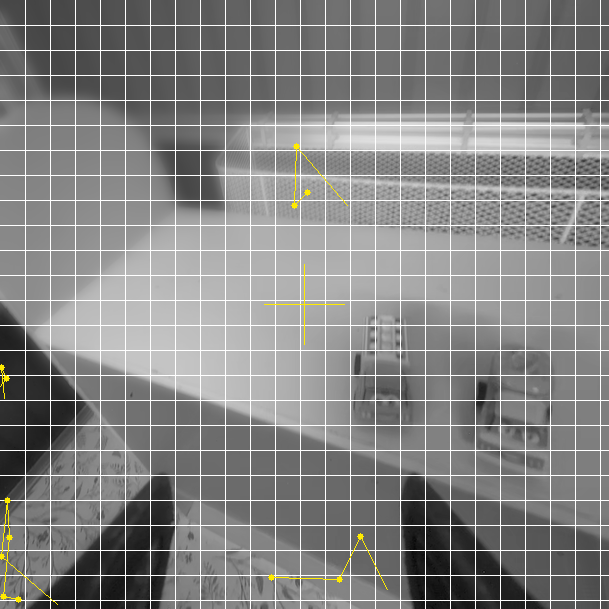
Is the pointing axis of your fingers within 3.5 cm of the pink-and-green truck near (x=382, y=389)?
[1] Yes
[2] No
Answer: 2
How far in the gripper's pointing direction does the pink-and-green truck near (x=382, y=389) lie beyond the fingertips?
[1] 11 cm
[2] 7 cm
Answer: 2
